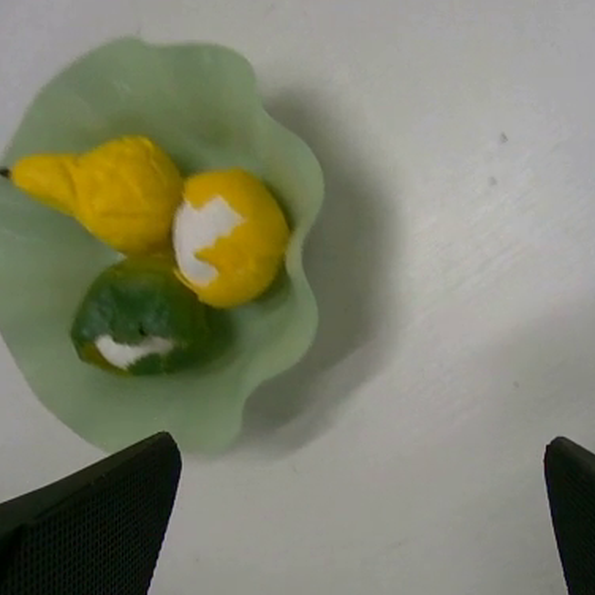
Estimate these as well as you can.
can u tell if the fruit bowl at <184, 95> is left or right of gripper -> Left
Along the approach direction, how far is the green fruit at <141, 325> past the fingertips? A rough figure will do. Don't use digits. -> Sixteen centimetres
What's the along-axis gap between the gripper tips and the yellow fruit at <230, 233>? A rough figure will do. Don't use digits. -> Seventeen centimetres
left or right of the jaws: the yellow fruit at <230, 233> -> Left
If the end effector travels 50 centimetres straight along where it's pointed, does it stop short of the fruit bowl at <184, 95>? Reply YES or NO. -> NO
Operator question: is the green fruit at <141, 325> on the right of the gripper? Reply YES or NO. -> NO
